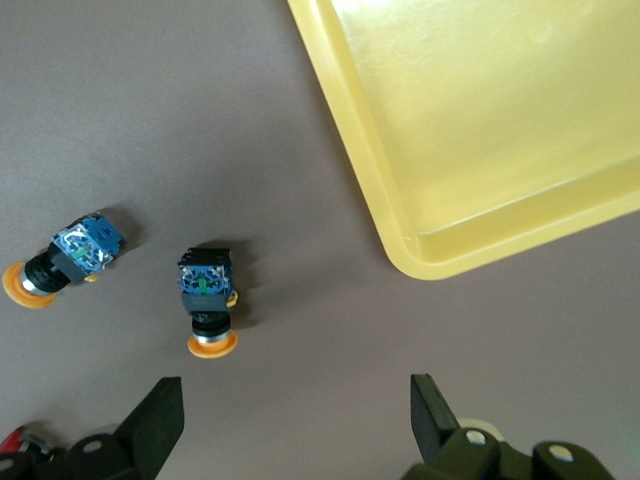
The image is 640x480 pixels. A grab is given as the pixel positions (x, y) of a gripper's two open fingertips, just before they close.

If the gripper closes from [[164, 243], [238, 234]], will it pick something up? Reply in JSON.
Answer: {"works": false, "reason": "slips"}

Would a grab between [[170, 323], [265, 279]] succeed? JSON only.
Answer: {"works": true}

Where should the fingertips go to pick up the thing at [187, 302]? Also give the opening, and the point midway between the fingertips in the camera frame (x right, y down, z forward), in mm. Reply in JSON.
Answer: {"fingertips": [[178, 295], [252, 295]], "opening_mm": 57, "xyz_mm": [-84, 42, 304]}

